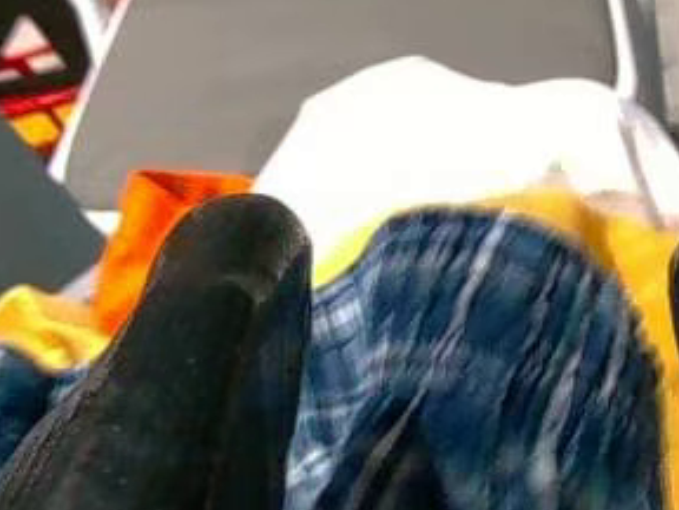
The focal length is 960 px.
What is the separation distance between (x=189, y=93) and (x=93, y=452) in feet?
2.029

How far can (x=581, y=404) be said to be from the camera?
141 mm

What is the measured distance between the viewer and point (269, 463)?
0.079 m

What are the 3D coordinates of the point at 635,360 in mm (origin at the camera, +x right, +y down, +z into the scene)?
(48, 17, 151)

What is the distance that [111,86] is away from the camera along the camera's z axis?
693 millimetres

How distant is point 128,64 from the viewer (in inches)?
27.63

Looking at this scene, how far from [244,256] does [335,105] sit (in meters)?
0.255

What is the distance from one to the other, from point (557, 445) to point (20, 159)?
13.30 inches

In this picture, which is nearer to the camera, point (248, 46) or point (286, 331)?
point (286, 331)

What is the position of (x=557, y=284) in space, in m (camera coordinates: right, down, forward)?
(0.036, 0.005, 0.153)

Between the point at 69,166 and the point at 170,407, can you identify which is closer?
the point at 170,407

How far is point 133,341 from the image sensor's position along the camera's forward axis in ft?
0.239

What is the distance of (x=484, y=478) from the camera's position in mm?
134

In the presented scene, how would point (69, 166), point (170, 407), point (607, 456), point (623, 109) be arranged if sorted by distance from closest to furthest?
point (170, 407) → point (607, 456) → point (623, 109) → point (69, 166)

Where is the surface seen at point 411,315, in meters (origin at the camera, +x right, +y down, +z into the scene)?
(0.011, 0.009, 0.151)

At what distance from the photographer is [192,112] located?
0.651 m

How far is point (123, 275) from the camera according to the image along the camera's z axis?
30.2cm

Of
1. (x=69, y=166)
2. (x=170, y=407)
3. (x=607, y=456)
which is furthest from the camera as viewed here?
(x=69, y=166)

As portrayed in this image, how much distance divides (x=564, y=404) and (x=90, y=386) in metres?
0.087

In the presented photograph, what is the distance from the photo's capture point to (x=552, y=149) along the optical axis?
11.14 inches

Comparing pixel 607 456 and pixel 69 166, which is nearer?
pixel 607 456

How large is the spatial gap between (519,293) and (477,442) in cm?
2.6
